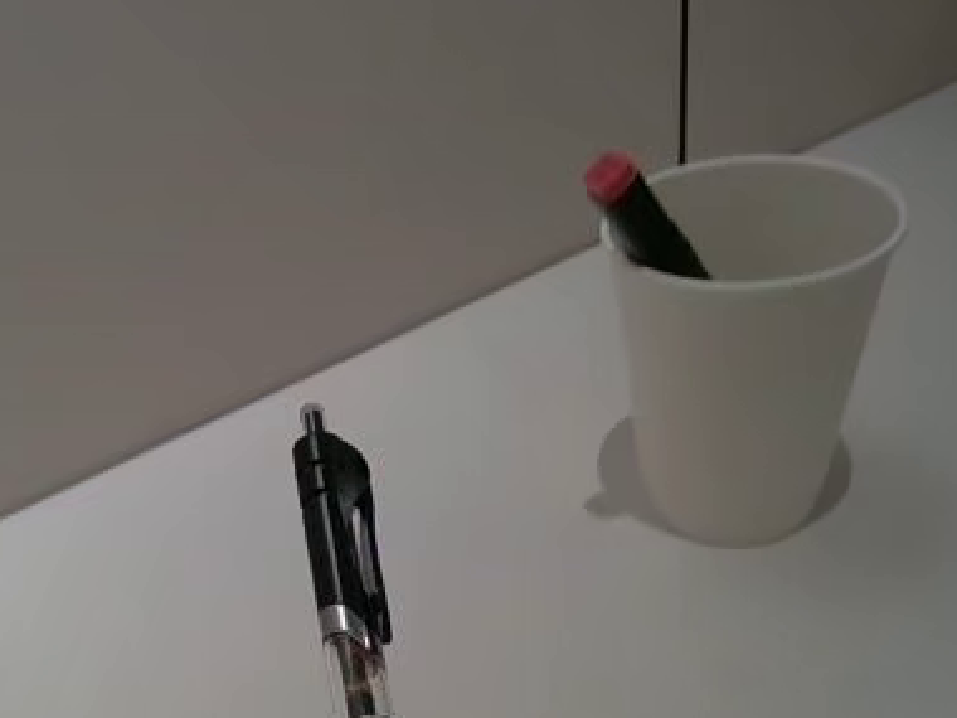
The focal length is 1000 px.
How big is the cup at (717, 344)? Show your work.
Physical size ≈ 12.8 cm
Edges: (664, 516), (776, 158)
Size in the image = √((776 − 664)² + (516 − 158)²) = 375 px
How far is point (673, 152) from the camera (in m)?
0.54
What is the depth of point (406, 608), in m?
0.36
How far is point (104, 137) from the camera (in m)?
0.39
